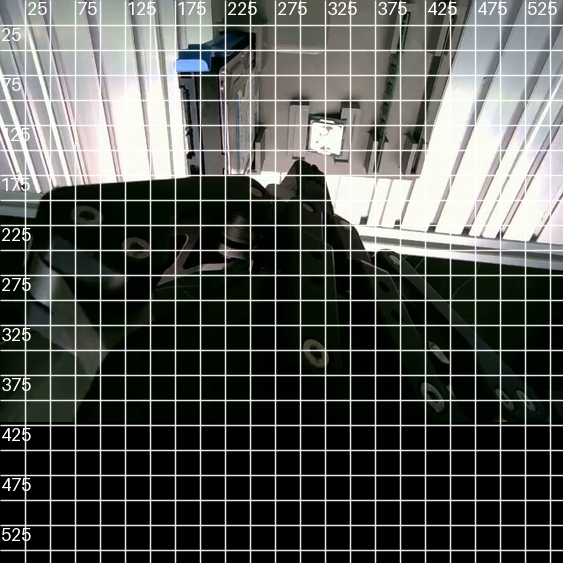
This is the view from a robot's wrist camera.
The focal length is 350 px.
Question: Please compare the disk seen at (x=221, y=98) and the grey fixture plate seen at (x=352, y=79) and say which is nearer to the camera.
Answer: The disk.

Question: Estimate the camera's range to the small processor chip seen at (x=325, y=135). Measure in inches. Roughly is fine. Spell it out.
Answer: Thirteen inches.

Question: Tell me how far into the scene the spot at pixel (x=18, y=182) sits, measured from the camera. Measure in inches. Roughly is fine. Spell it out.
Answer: Sixteen inches.

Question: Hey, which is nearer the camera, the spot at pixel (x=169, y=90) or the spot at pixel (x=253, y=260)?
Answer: The spot at pixel (x=253, y=260).

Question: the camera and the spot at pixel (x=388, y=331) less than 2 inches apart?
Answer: No.

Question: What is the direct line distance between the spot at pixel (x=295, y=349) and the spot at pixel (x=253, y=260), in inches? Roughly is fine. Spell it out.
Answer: Two inches.

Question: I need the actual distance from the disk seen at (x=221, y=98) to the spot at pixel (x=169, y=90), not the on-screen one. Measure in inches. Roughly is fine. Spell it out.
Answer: Seven inches.

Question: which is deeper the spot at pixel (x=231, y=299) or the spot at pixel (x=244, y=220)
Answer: The spot at pixel (x=244, y=220).

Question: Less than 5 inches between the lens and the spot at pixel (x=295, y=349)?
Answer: Yes.

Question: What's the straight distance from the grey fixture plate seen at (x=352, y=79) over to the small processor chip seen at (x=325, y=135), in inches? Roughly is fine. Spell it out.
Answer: Two inches.

